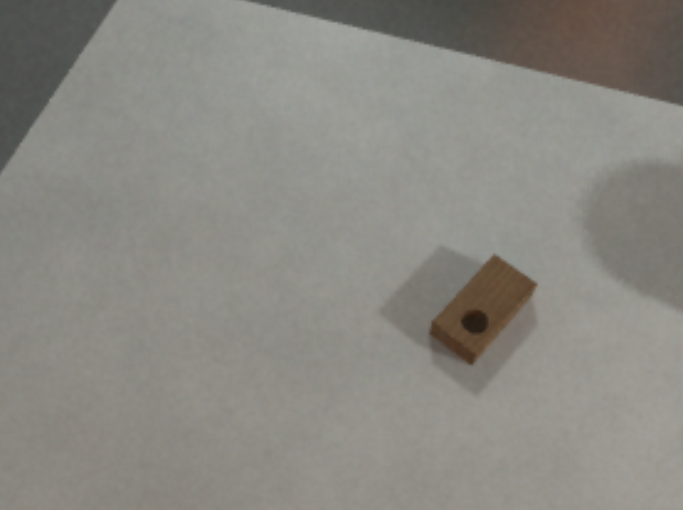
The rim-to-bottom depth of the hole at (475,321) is 0.9cm.
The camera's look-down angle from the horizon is 59 deg.
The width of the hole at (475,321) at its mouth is 1.6cm.
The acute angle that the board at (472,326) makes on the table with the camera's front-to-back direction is 40 deg.
